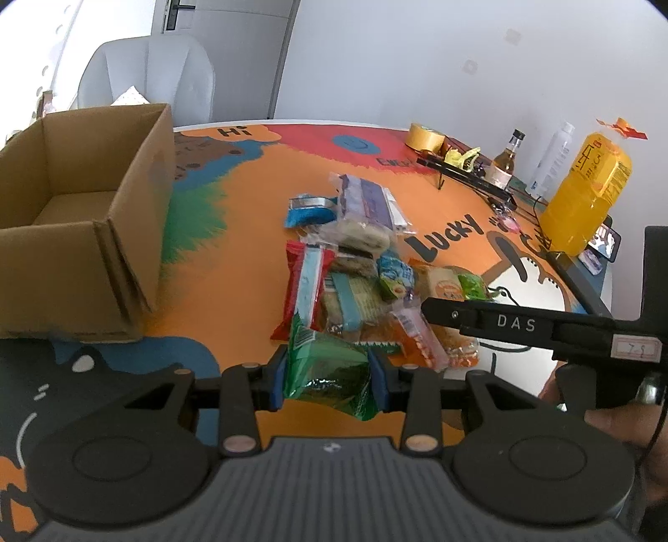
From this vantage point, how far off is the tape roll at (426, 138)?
Approximately 23.5 inches
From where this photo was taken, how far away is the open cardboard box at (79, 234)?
Approximately 4.1 inches
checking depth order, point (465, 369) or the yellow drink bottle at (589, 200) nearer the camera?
Point (465, 369)
